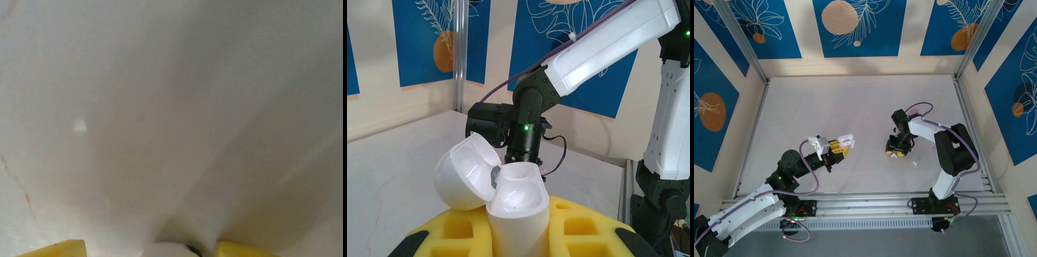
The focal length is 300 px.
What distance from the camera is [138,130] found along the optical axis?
0.242ft

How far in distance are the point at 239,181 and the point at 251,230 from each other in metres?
0.018

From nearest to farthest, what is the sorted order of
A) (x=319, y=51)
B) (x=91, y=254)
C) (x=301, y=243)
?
(x=319, y=51), (x=301, y=243), (x=91, y=254)

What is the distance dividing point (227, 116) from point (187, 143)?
0.012 m

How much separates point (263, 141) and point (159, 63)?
0.029 m

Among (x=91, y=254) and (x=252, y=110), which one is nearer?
(x=252, y=110)

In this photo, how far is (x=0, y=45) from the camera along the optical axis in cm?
6.8

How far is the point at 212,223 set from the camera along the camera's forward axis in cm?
8.6

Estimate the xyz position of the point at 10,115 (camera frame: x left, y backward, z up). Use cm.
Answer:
(4.5, -7.9, 0.4)

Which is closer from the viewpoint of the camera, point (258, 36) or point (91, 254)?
point (258, 36)

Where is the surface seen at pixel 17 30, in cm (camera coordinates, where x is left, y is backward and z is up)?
(3.5, -6.6, 2.2)

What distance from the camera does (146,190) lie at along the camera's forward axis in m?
0.084

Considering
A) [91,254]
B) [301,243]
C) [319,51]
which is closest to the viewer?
[319,51]

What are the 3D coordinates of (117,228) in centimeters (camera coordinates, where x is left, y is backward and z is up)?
(1.8, -9.6, -3.3)

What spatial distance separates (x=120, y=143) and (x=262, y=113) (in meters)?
0.035

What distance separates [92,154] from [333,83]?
2.31 inches

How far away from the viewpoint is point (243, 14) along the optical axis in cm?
5.6

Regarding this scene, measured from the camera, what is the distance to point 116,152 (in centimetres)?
7.9

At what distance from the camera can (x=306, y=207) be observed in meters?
0.076

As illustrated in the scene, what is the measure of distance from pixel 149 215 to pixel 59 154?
32 millimetres

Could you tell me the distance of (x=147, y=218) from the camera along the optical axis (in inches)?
3.54

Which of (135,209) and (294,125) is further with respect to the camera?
(135,209)

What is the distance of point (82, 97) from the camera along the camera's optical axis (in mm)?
72
